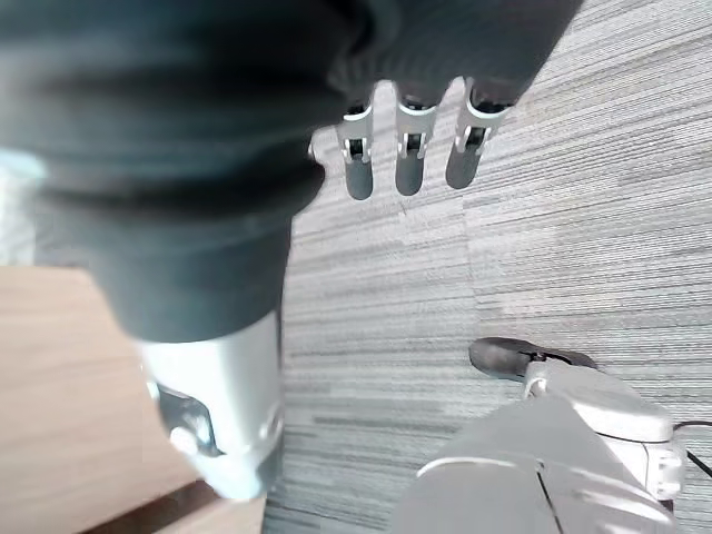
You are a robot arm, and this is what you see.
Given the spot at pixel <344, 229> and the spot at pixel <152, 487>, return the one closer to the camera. The spot at pixel <152, 487>
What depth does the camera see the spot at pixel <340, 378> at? About 0.731 metres
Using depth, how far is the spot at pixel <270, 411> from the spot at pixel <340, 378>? About 0.658 metres
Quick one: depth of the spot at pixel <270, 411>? About 0.095 metres
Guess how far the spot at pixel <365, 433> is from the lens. About 0.692 metres
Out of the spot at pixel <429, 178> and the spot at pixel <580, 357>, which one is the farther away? The spot at pixel <429, 178>
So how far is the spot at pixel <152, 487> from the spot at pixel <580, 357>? About 0.727 metres
